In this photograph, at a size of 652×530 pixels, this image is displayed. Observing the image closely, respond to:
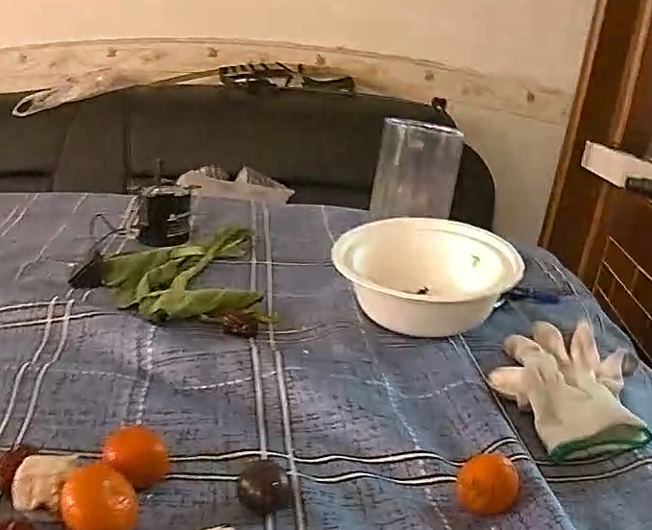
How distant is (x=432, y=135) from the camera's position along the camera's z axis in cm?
55.0

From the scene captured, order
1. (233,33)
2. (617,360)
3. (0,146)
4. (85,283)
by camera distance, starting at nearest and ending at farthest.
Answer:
(617,360)
(85,283)
(0,146)
(233,33)

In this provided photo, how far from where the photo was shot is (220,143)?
1371 millimetres

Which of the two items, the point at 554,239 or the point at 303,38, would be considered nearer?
the point at 554,239

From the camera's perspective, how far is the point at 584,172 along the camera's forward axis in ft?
4.168

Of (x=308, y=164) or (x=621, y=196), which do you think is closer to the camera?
(x=621, y=196)

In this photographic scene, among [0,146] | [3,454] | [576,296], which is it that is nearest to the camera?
[3,454]

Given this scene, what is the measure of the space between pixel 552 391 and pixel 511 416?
31mm

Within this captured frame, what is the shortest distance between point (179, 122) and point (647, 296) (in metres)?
1.081

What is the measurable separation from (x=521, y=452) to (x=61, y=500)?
0.754 ft

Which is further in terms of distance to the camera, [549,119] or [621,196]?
[549,119]

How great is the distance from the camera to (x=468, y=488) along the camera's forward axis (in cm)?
25.6

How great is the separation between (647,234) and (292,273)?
25.81 inches

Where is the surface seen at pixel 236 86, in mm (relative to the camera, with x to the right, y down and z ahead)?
(-230, -454, 1436)

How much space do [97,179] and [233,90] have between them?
1.272ft

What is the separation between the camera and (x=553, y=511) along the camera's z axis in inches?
9.57

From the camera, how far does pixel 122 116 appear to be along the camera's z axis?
1362 mm

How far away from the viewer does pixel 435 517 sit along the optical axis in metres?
0.252

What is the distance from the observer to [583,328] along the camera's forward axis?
1.392ft

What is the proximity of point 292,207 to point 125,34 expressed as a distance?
1.122 metres

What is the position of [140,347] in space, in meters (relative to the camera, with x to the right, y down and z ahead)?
(-0.121, 0.048, 0.369)

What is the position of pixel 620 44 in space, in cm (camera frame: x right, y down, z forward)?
(64.4, -55.1, 118.9)

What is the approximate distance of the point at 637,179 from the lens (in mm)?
890
